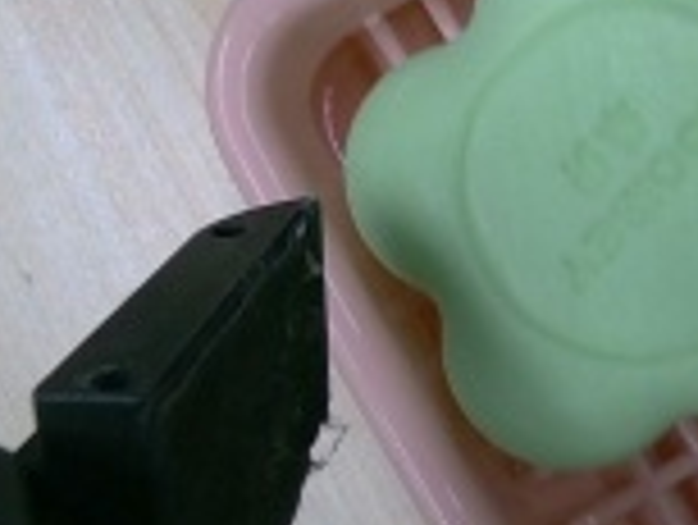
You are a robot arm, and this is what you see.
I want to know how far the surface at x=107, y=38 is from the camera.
approx. 17.2 cm
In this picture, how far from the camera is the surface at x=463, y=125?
approx. 10.7 cm
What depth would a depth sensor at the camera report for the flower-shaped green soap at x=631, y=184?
approx. 10.1 cm
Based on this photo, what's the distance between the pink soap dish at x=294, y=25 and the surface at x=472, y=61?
approx. 3.2 cm
